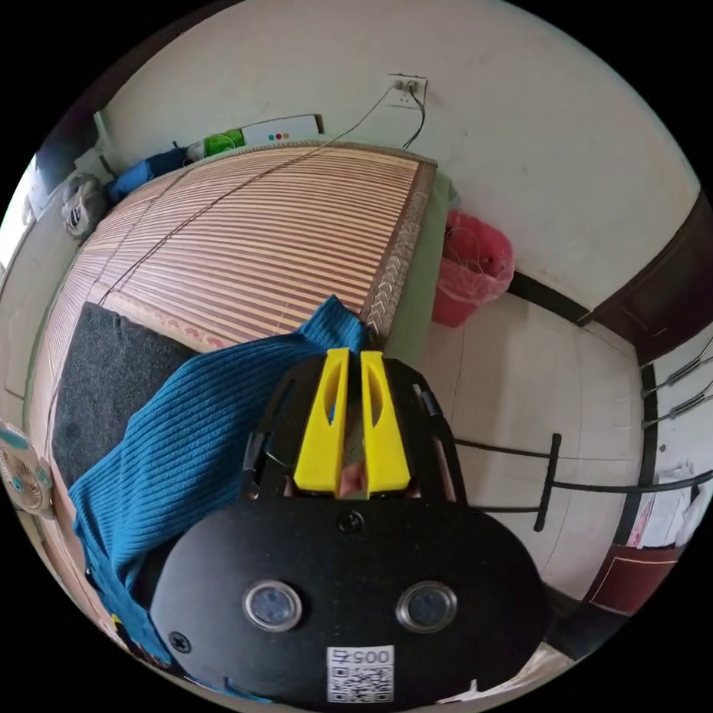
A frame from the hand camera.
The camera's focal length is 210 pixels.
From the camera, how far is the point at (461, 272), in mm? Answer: roughly 486 mm
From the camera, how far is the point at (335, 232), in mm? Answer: roughly 246 mm
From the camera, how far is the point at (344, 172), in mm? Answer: roughly 298 mm
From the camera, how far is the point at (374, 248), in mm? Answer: roughly 237 mm
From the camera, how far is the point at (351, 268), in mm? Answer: roughly 227 mm
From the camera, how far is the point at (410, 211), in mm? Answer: roughly 264 mm
